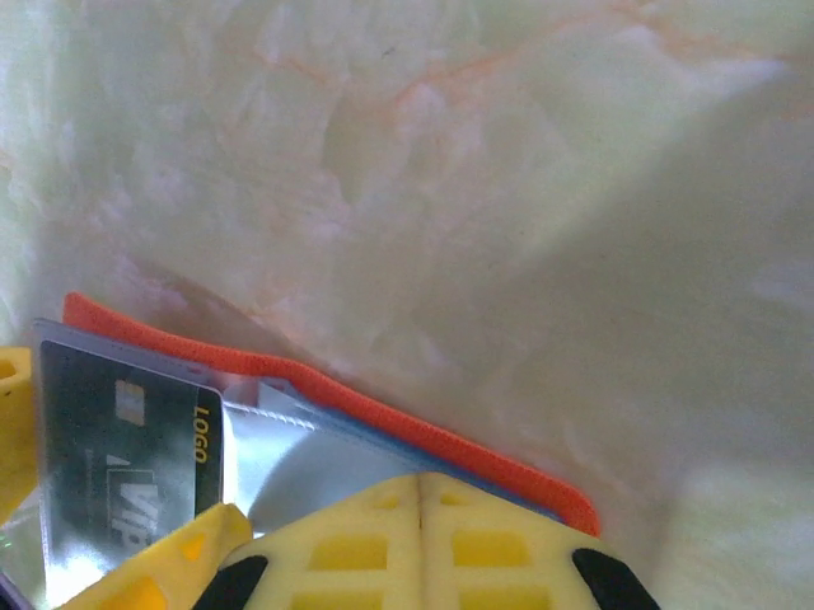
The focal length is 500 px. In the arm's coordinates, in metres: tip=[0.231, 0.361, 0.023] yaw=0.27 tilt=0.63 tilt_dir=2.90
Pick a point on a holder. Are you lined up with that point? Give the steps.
Holder: at (420, 426)
Where the gripper would land if it went straight down: (445, 477)
Error right in the image ≈ -0.004 m
Error up in the image ≈ 0.011 m
Image right, in the arm's axes = (cos(yaw), sin(yaw)) = (cos(0.27), sin(0.27)) = (0.964, 0.267)
Image up, in the arm's axes = (-sin(yaw), cos(yaw)) = (-0.267, 0.964)
Move = error right * image right + error up * image up = -0.004 * (0.964, 0.267) + 0.011 * (-0.267, 0.964) = (-0.007, 0.010) m
New position = tip + move = (0.231, 0.361) + (-0.007, 0.010) = (0.224, 0.371) m
Distance to move = sqrt((-0.007)^2 + 0.010^2) = 0.012 m
Lined up (within 0.02 m)? 0.012 < 0.02, so yes
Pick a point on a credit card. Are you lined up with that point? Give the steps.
Credit card: at (115, 470)
Where the gripper would land if it went straight down: (445, 477)
Error right in the image ≈ -0.090 m
Error up in the image ≈ -0.013 m
Image right, in the arm's axes = (cos(yaw), sin(yaw)) = (cos(0.27), sin(0.27)) = (0.964, 0.267)
Image up, in the arm's axes = (-sin(yaw), cos(yaw)) = (-0.267, 0.964)
Move = error right * image right + error up * image up = -0.090 * (0.964, 0.267) + (-0.013) * (-0.267, 0.964) = (-0.083, -0.037) m
New position = tip + move = (0.231, 0.361) + (-0.083, -0.037) = (0.148, 0.324) m
Distance to move = sqrt((-0.083)^2 + (-0.037)^2) = 0.091 m
Lined up (within 0.02 m)? 0.091 >= 0.02, so no
